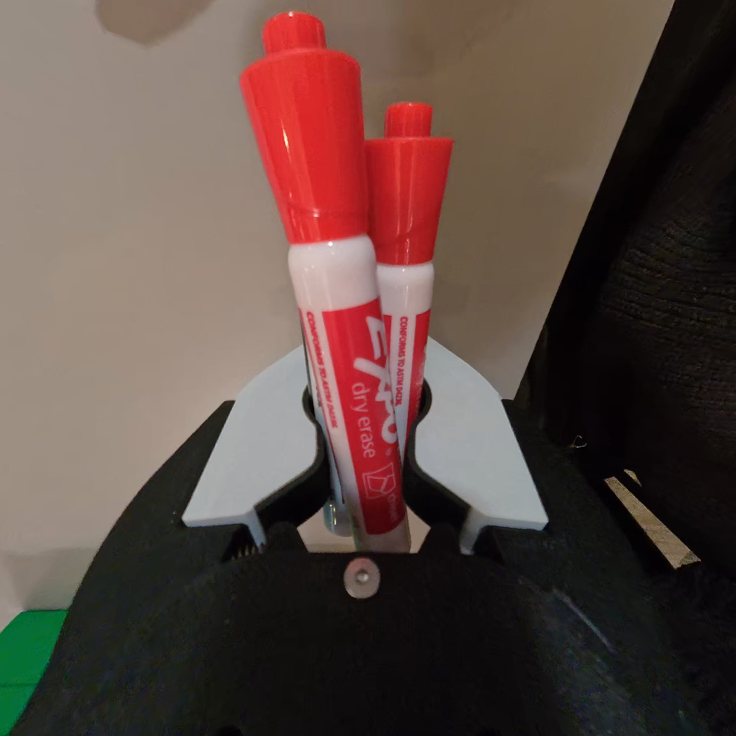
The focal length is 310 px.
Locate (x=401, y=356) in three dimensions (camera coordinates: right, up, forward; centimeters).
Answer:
(0.9, 0.3, 8.1)

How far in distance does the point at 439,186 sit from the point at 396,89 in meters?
0.10

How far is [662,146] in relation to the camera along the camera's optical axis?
0.15 m

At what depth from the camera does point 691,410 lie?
0.553 feet

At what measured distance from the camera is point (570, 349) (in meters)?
0.22

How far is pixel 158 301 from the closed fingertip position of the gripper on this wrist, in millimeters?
111

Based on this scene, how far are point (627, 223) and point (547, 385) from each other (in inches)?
5.11

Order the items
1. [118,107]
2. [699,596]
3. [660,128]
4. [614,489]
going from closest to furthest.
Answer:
[118,107] < [660,128] < [699,596] < [614,489]

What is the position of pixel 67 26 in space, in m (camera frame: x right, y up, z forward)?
(-0.111, 0.127, 0.114)

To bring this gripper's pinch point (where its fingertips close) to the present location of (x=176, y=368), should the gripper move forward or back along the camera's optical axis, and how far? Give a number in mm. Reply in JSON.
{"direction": "forward", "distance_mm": 32}

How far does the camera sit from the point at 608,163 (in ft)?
0.47

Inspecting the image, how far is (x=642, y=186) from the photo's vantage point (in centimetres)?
15.9

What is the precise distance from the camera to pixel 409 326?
7.7 centimetres

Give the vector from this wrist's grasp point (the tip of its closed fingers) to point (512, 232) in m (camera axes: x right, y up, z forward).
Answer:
(0.073, 0.058, 0.009)

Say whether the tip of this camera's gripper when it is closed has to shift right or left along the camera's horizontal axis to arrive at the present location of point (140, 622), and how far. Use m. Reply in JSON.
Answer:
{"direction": "left", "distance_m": 0.034}

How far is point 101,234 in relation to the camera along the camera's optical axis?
145 mm

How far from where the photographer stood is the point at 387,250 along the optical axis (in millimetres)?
68

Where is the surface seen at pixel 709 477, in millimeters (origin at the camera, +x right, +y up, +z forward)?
(197, -63, 178)

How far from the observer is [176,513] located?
63 millimetres

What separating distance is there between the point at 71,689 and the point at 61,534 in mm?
276

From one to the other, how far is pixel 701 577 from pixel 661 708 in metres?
0.26

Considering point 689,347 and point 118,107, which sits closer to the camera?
point 118,107

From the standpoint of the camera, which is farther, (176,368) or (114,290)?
(176,368)

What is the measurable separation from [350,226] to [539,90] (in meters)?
0.14

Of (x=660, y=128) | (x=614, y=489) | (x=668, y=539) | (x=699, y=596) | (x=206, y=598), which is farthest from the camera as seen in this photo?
(x=668, y=539)

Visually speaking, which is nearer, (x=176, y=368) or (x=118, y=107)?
(x=118, y=107)

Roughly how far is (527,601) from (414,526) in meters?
0.22
